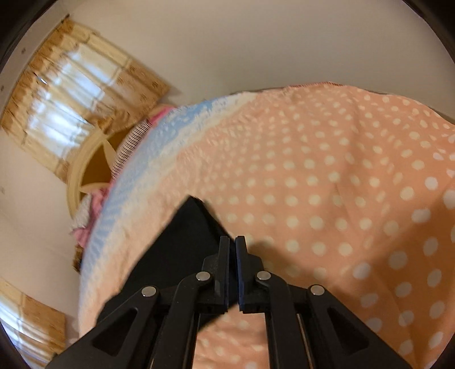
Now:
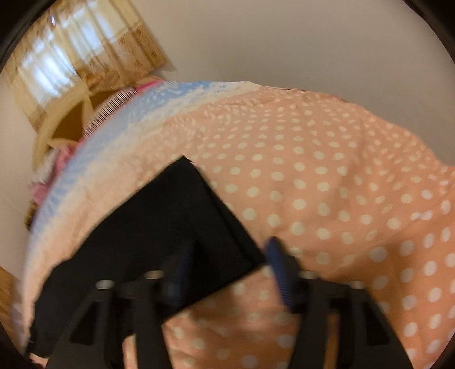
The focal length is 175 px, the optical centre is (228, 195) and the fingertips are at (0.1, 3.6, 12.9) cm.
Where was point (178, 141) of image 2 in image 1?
[190, 175]
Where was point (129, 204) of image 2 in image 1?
[159, 241]
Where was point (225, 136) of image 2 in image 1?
[225, 164]
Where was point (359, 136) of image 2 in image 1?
[351, 128]
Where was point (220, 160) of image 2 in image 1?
[221, 191]
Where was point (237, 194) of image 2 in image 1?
[236, 222]
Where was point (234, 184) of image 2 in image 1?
[233, 214]
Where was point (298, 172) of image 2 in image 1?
[289, 188]
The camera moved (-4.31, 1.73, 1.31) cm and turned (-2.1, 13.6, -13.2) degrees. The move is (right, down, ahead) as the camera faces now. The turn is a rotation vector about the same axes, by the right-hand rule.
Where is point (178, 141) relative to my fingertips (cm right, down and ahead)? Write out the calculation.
In image 1: (190, 175)
Lens distortion: too large to triangulate
Depth ≈ 25.1 cm
Right of the camera ≈ -7.7 cm
Down from the camera ≈ -8.2 cm
Offset = (right, down, depth) − fingertips = (-7.7, -8.2, 25.1) − (0.1, 3.6, 12.9) = (-7.8, -11.8, 12.2) cm
Is that point where the fingertips would close? no
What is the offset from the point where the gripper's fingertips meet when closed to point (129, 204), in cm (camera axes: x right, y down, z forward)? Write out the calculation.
In image 1: (159, 241)
Lens distortion: large, but it has little effect on this depth
Without the rotation = (159, 241) rotated by (2.1, -13.6, 13.2) degrees = (96, 216)
Parallax in x = 96 − 129 = -33 px
Pixels from centre = 96 − 228 = -132 px
Depth = (focal length × move right − pixels from centre × move ahead) / parallax = (175 × (-4.31) − (-132) × 1.31) / (-33) = (-754.25 − (-172.92)) / (-33) = -581.33 / (-33) = 17.6 cm
Right of the camera ≈ -11.3 cm
Down from the camera ≈ 1.0 cm
Offset = (right, down, depth) − fingertips = (-11.3, 1.0, 17.6) − (0.1, 3.6, 12.9) = (-11.4, -2.6, 4.7) cm
Is that point where the fingertips would close? no
